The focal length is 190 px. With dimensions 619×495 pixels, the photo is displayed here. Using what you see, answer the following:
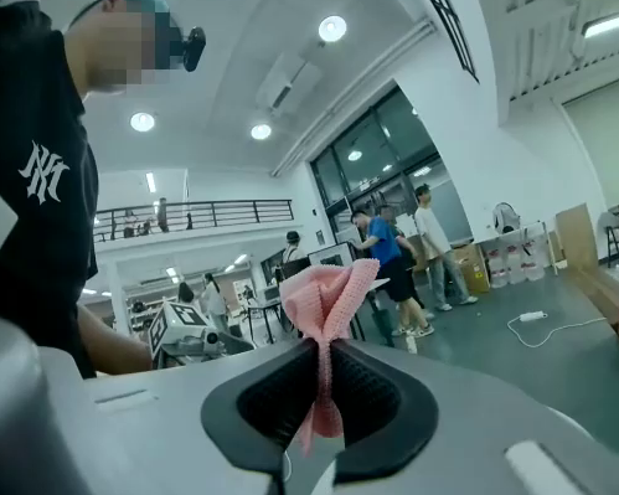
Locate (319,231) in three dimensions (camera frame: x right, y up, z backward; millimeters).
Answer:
(304, 499, -5771)

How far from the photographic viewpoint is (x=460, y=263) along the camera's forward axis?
8.325ft

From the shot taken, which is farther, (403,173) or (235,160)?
(235,160)

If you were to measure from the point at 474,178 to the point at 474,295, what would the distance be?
2.062 metres

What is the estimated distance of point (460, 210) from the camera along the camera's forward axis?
9.890ft

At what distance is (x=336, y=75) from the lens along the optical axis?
3797 mm

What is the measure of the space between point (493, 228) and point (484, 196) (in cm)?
60.9

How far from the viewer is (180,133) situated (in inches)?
177.47

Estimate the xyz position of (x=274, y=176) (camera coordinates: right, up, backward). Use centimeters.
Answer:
(-130.4, 260.4, -663.4)

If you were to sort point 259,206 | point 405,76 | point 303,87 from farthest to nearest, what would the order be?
point 259,206, point 303,87, point 405,76

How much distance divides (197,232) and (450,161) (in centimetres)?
580.2

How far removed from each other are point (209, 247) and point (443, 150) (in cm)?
576.8

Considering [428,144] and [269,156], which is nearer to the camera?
[428,144]

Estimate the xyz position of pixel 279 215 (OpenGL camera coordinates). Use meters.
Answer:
(-1.021, 1.095, -6.305)

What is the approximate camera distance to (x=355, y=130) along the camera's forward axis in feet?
15.064

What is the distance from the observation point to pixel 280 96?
337.9cm

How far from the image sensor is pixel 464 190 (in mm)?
2693

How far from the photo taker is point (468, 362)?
1.096 metres

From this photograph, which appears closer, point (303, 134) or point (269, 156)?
point (303, 134)

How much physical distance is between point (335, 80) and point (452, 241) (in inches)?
194.47

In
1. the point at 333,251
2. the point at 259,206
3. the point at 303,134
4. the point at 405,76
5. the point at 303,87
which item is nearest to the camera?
the point at 333,251

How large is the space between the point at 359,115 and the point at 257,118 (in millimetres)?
3029

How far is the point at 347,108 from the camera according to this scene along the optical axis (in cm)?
410.8
